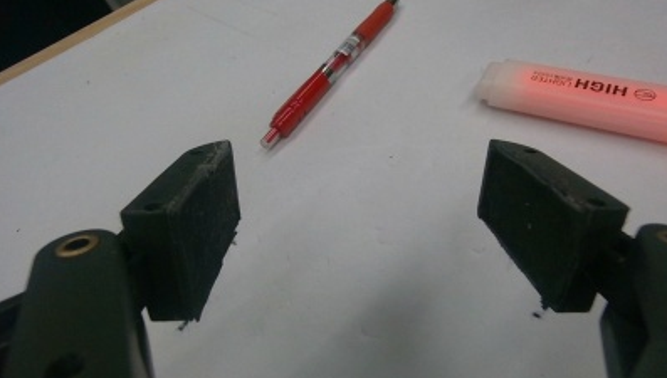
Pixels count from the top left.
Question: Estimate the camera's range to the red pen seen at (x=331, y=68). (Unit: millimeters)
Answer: 212 mm

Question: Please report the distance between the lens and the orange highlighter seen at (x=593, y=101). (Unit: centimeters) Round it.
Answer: 15 cm

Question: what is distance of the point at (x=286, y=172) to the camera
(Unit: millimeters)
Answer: 181 mm

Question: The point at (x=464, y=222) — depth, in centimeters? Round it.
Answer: 14 cm

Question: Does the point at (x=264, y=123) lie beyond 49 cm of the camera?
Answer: No

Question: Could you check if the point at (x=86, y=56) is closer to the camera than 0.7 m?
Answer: Yes

